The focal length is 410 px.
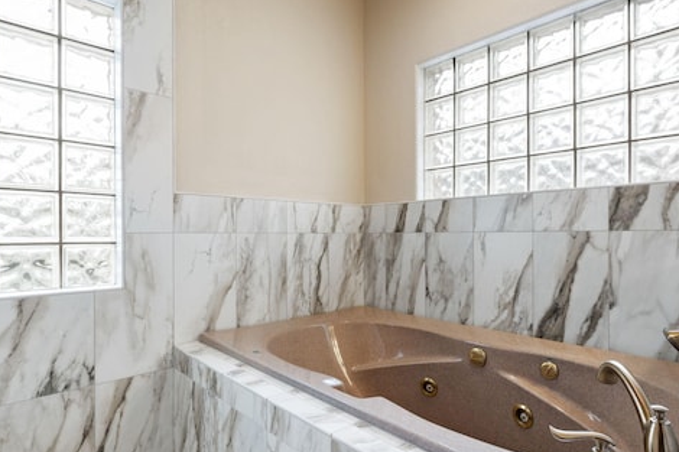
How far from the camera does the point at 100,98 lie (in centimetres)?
179

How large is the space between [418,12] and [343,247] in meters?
1.44

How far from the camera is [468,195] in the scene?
2159 millimetres

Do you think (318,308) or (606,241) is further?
(318,308)

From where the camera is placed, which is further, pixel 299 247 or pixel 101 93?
pixel 299 247

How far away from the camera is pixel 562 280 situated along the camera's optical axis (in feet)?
5.59

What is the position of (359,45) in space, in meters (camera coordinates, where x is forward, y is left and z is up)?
(2.78, -0.14, 1.18)

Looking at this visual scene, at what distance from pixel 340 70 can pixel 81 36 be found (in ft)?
4.59

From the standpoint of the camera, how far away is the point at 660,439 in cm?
68

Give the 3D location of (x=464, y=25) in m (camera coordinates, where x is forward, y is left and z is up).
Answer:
(2.21, -0.67, 1.06)

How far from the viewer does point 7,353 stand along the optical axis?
4.71ft

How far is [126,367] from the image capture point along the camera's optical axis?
1.67m

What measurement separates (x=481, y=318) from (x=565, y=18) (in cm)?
145

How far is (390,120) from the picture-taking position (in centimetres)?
258

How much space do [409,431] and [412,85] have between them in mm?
2040

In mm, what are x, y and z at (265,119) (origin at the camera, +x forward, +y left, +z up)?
(2268, 395, 569)

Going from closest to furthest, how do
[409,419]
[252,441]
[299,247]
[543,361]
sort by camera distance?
[409,419] < [252,441] < [543,361] < [299,247]

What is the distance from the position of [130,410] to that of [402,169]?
1.86 meters

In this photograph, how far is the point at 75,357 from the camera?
1565mm

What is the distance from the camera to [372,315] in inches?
91.2

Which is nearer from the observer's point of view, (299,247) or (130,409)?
(130,409)

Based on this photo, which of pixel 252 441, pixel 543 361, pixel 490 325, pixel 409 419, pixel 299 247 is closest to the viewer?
pixel 409 419

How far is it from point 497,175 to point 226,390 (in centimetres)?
165
